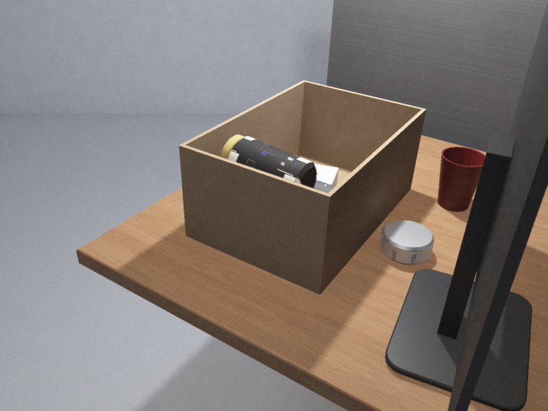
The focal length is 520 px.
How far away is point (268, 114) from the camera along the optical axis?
98.2 centimetres

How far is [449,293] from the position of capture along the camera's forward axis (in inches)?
26.05

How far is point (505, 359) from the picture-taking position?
665mm

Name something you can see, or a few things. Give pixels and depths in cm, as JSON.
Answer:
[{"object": "can", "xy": [406, 242], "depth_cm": 83.3}, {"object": "cup", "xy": [459, 177], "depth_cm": 93.3}, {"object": "monitor", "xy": [420, 312], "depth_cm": 73.5}]

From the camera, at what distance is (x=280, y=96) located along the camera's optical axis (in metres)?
1.001

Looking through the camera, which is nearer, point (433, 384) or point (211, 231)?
point (433, 384)

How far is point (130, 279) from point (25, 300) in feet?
4.704

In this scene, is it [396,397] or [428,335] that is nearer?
[396,397]

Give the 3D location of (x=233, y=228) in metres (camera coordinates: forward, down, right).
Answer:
(0.814, 0.036, -0.064)

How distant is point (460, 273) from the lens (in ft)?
2.103

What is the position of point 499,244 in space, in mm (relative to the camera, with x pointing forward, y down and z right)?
(405, 30, 175)

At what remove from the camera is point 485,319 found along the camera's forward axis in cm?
35.1

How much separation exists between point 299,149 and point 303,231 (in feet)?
1.428

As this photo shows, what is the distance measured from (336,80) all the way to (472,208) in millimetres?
902

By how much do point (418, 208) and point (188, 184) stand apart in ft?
1.446

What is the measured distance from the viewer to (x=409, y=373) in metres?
0.644

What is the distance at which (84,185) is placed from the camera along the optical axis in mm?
2736

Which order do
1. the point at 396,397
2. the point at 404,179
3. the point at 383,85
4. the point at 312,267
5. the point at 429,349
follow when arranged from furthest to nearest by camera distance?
the point at 383,85, the point at 404,179, the point at 312,267, the point at 429,349, the point at 396,397
